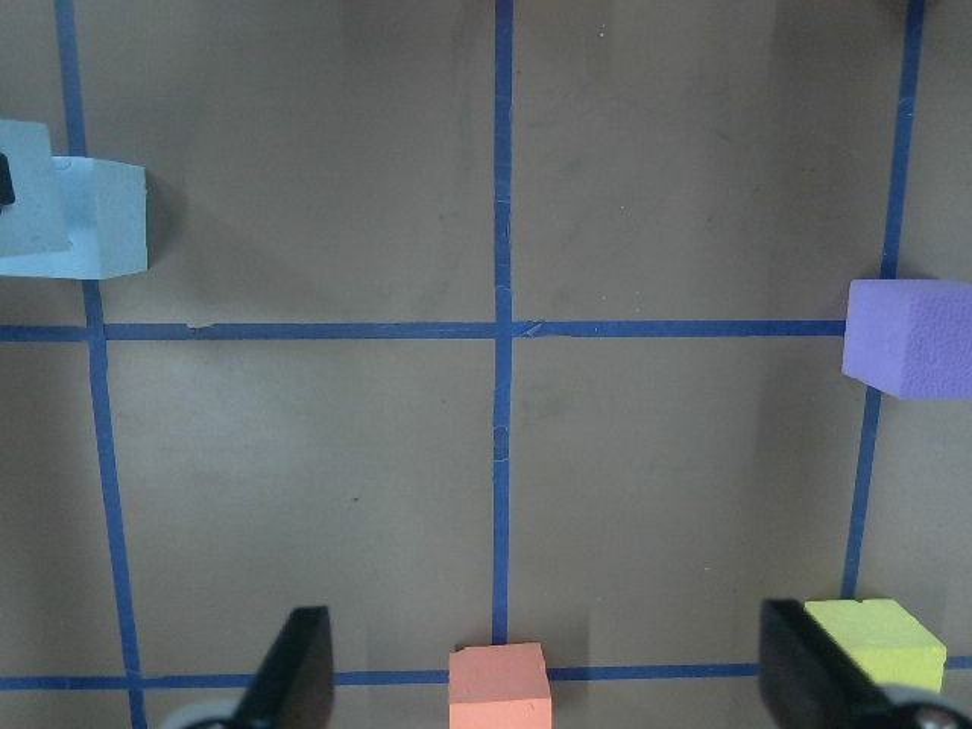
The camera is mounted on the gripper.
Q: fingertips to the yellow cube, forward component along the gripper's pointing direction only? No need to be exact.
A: I'd say 267 millimeters.
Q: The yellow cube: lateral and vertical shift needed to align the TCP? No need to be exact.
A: Go 229 millimeters to the right and 134 millimeters down.
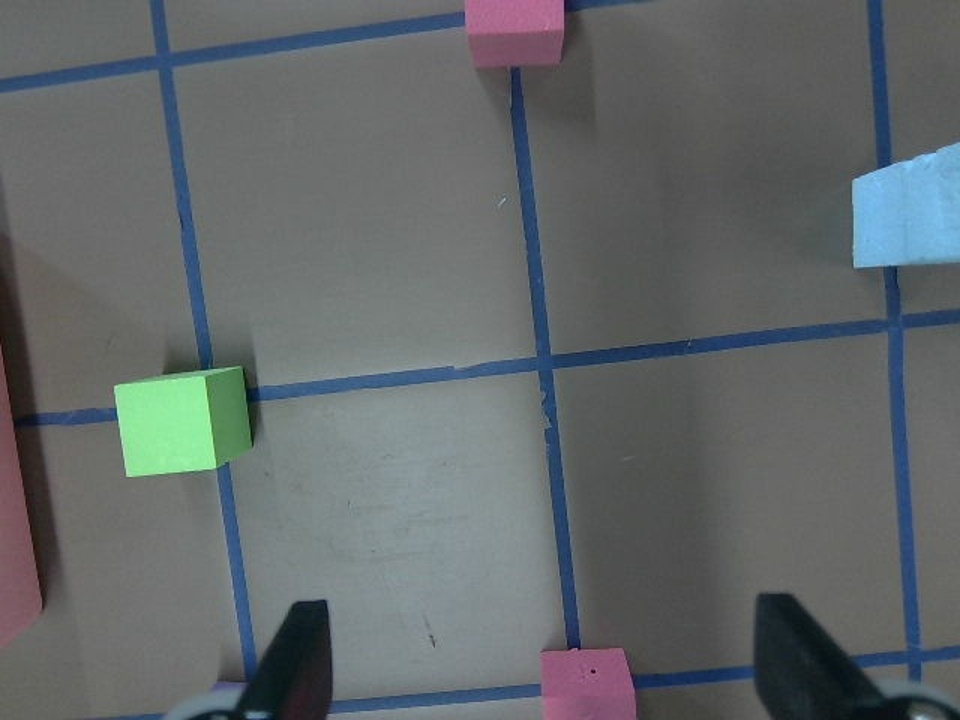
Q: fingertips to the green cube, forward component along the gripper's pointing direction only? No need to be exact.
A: I'd say 293 millimeters.
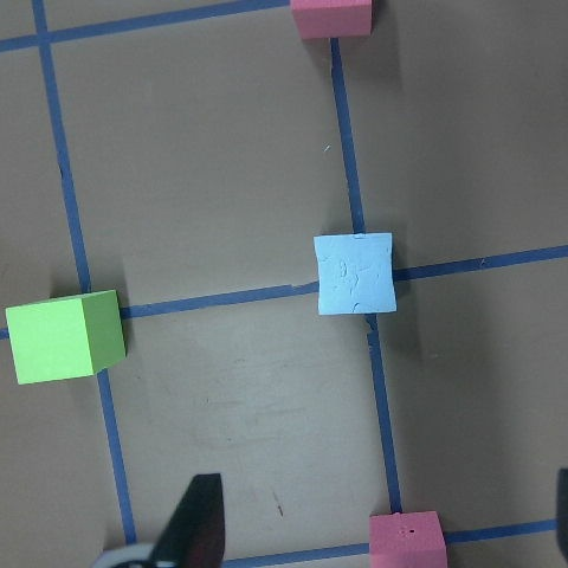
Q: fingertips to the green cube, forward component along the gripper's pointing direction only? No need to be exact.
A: I'd say 268 millimeters.
